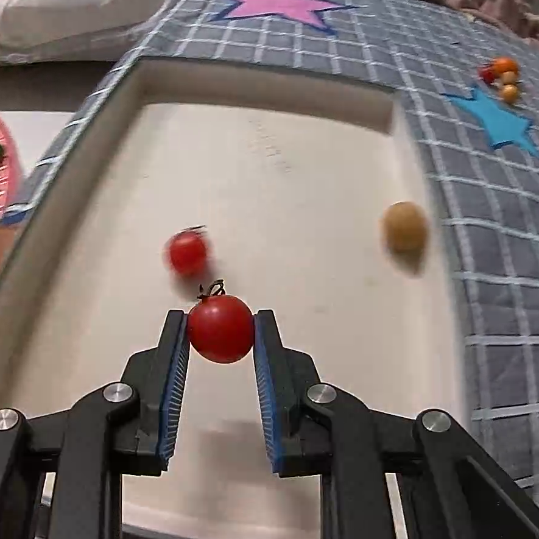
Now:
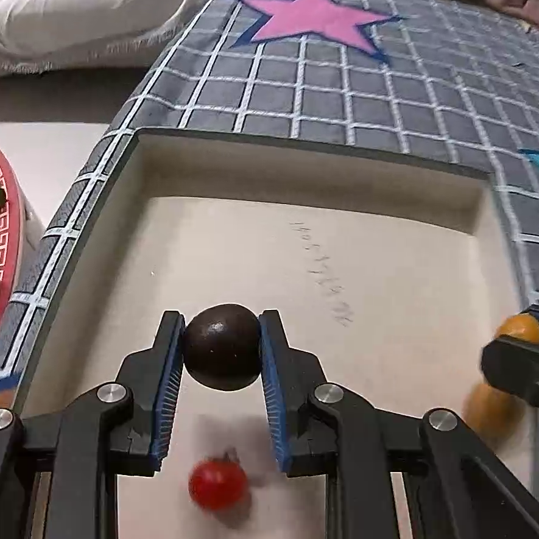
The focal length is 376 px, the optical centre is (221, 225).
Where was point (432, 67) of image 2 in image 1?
[371, 39]
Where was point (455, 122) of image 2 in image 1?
[384, 72]
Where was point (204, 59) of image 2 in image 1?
[187, 29]
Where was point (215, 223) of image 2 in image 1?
[194, 117]
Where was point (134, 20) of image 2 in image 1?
[120, 16]
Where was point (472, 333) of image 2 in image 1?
[390, 188]
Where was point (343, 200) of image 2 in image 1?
[287, 107]
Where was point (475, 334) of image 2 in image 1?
[392, 189]
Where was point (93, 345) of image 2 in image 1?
[102, 184]
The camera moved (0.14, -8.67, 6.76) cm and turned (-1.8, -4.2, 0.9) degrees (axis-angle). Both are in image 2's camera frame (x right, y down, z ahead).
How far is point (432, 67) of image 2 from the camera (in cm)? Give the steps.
Same point in image 1: (371, 39)
Lens distortion: too large to triangulate
Depth ≈ 30.1 cm
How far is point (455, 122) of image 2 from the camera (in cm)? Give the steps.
Same point in image 1: (384, 72)
Lens distortion: too large to triangulate
Depth ≈ 25.0 cm
